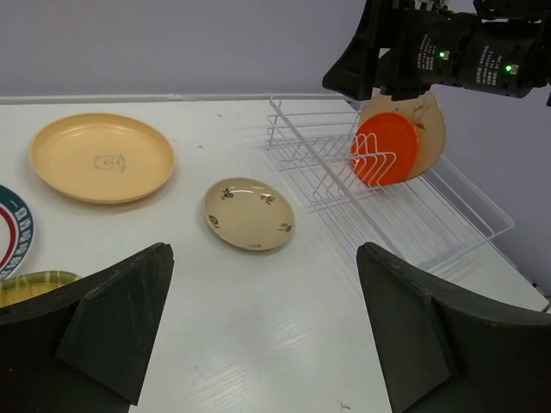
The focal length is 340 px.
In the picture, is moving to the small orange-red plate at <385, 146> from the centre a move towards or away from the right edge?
towards
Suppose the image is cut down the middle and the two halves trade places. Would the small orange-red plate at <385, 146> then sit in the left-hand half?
yes
